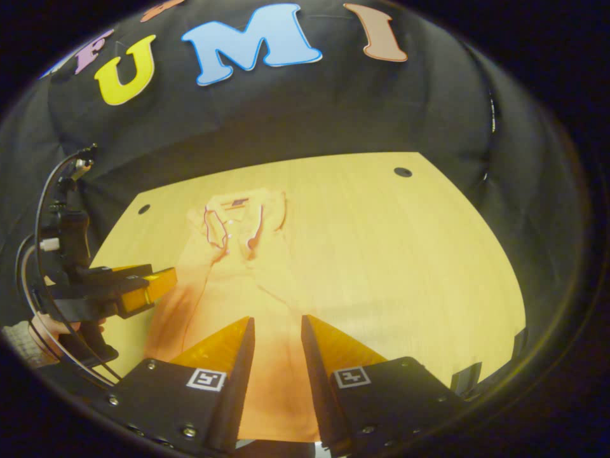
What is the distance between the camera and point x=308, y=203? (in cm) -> About 47.2 cm
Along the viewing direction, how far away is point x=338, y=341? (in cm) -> About 10.7 cm
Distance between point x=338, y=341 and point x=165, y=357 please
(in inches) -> About 10.7 in
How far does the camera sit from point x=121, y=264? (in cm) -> About 36.7 cm
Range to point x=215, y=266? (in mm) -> About 333 mm
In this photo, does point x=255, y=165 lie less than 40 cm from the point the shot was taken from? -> Nope
